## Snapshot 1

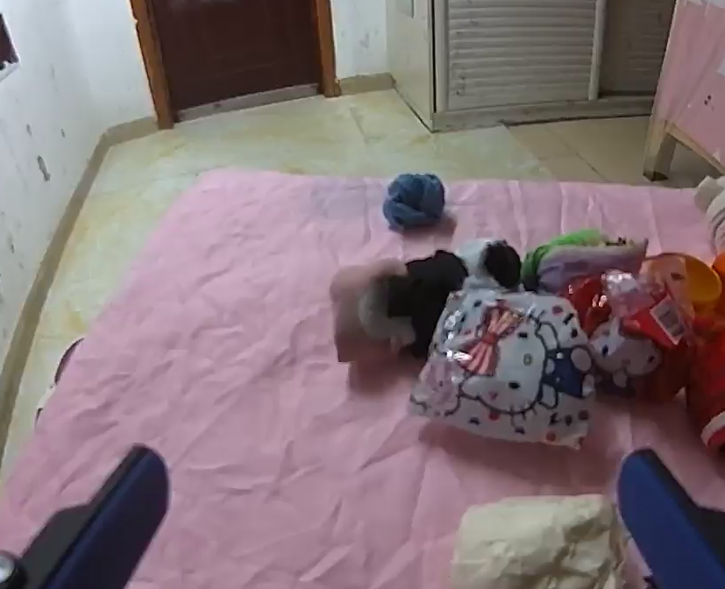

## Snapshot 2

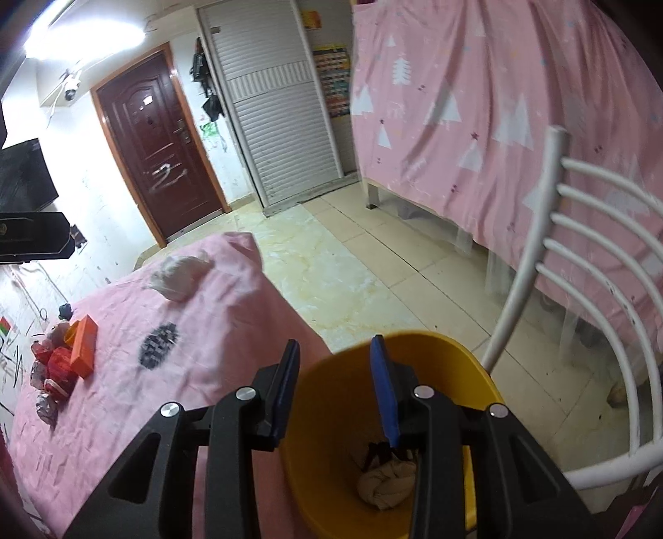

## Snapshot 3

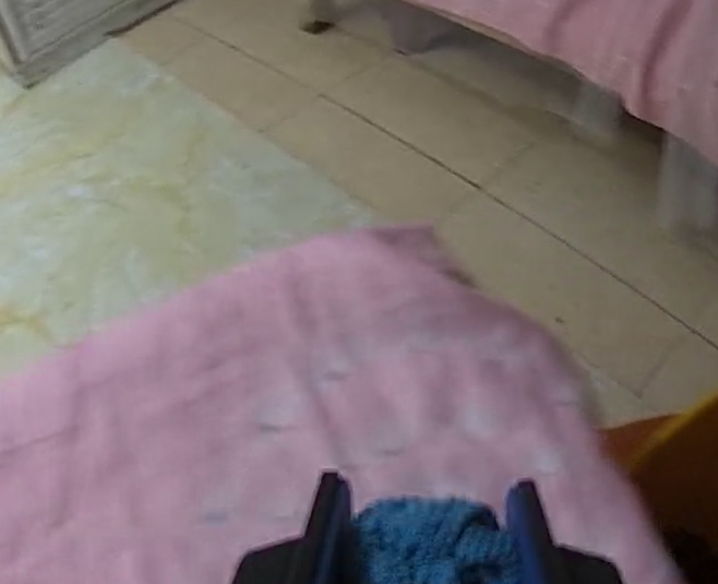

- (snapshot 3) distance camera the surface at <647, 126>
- About 1401 millimeters from the camera.
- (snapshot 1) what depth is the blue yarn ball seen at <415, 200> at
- Approximately 305 millimeters.
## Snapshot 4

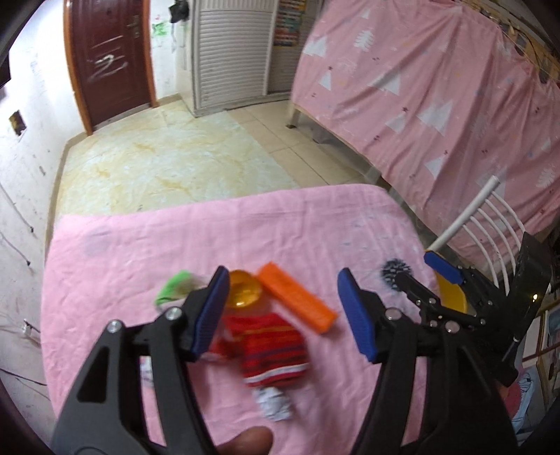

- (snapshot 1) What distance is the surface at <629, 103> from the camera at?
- About 2184 millimeters from the camera.
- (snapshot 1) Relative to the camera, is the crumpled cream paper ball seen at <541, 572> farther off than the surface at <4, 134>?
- nope
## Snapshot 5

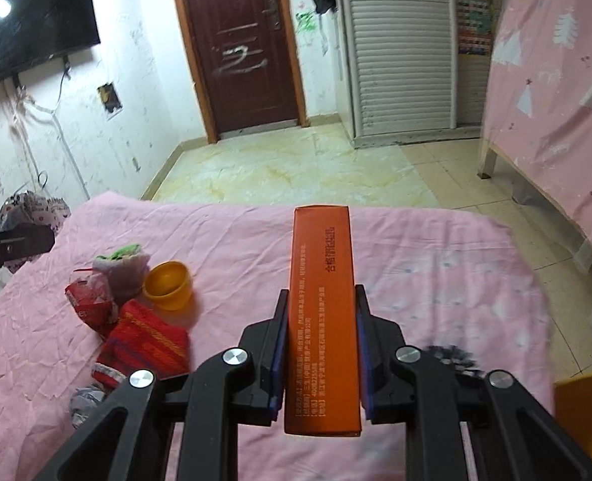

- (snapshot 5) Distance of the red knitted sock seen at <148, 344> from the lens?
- Somewhere near 177 millimeters.
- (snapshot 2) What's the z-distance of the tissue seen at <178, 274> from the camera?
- 219 millimeters, roughly.
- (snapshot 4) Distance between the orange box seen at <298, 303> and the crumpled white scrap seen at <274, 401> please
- Straight line: 100 millimeters.
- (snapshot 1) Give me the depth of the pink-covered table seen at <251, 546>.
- Somewhere near 175 millimeters.
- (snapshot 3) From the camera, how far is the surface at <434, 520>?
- It's 97 millimeters away.
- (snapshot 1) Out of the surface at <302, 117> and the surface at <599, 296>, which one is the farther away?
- The more distant is the surface at <302, 117>.
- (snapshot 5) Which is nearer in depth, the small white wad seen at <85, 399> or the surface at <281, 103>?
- Pretty sure it's the small white wad seen at <85, 399>.
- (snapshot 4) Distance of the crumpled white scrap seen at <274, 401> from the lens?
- The depth is 136 millimeters.
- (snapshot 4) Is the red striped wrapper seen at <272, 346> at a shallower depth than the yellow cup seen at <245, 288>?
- yep
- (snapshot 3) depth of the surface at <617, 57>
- It's about 1099 millimeters away.
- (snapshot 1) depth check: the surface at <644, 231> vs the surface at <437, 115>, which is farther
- Probably the surface at <437, 115>.
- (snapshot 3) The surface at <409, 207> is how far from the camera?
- Approximately 1342 millimeters.
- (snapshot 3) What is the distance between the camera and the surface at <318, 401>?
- I'd say 249 millimeters.
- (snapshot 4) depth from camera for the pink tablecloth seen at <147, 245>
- Somewhere near 226 millimeters.
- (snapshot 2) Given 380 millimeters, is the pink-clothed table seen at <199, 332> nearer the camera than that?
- yep
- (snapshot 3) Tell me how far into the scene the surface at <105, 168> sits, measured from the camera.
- The depth is 1526 millimeters.
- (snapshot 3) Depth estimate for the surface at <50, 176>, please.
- Roughly 1538 millimeters.
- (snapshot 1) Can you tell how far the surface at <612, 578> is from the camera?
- The camera is 129 millimeters from the surface at <612, 578>.
